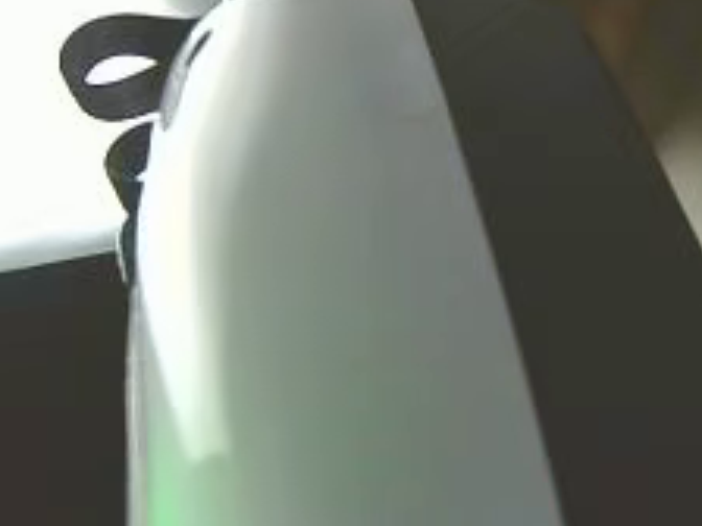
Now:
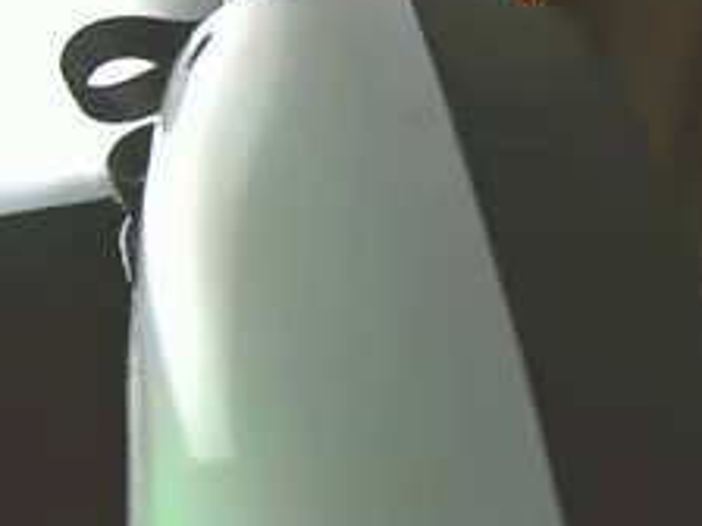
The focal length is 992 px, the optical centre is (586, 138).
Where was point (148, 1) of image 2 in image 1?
hidden
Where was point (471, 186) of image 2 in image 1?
on the gripper
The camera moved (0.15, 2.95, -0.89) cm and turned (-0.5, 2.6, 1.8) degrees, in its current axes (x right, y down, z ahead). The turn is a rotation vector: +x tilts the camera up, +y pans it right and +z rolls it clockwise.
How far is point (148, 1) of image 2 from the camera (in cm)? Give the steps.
Match in image 1: hidden, so can't triangulate
Depth ≈ 43.6 cm
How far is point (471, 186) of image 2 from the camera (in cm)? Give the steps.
Match in image 1: it moves with the camera, so can't triangulate
Depth ≈ 6.6 cm
